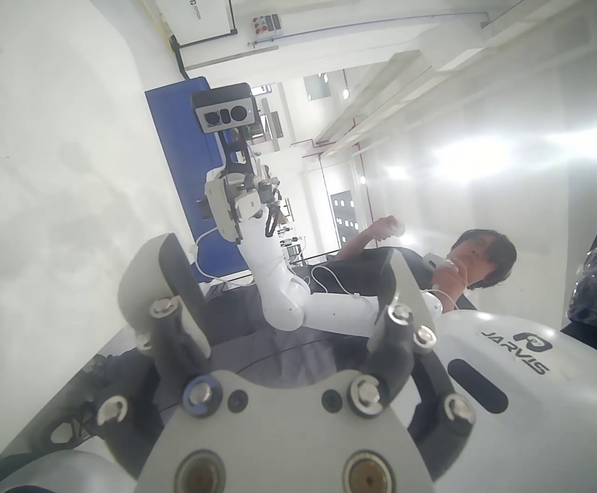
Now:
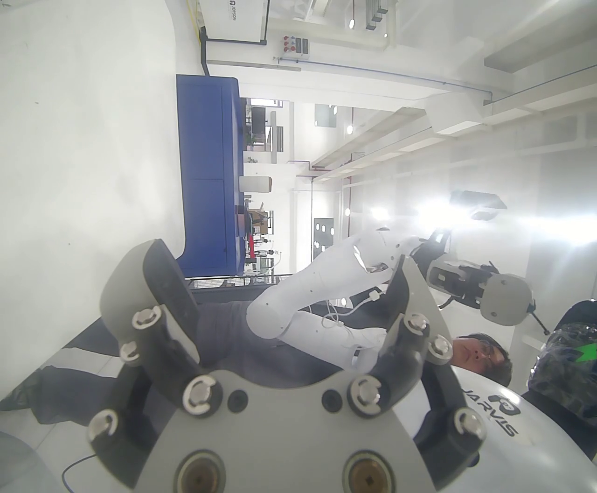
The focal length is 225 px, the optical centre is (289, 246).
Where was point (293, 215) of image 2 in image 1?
[308, 198]
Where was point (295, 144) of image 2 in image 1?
[294, 125]
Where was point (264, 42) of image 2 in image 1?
[234, 31]
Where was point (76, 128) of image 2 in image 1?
[50, 167]
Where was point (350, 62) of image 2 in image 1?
[327, 23]
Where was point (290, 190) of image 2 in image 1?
[300, 173]
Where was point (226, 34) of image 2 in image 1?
[197, 35]
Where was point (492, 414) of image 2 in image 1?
[518, 354]
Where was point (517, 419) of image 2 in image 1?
[547, 355]
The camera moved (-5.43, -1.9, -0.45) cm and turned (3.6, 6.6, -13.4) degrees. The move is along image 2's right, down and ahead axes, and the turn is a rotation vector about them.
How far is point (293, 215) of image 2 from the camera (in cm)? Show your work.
In image 1: (308, 198)
Lens distortion: small
With the camera's turn undone = (308, 198) rotated by (-3.6, -6.6, 13.4) degrees = (291, 215)
Shift in x = 291 - 293 = -2 px, too small to triangulate
Depth ≈ 761.3 cm
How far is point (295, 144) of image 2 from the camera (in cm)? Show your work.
In image 1: (294, 125)
Lens distortion: small
With the camera's turn undone = (294, 125) rotated by (-3.6, -6.6, 13.4) degrees = (294, 144)
Shift in x = 294 - 295 = -1 px, too small to triangulate
Depth ≈ 709.4 cm
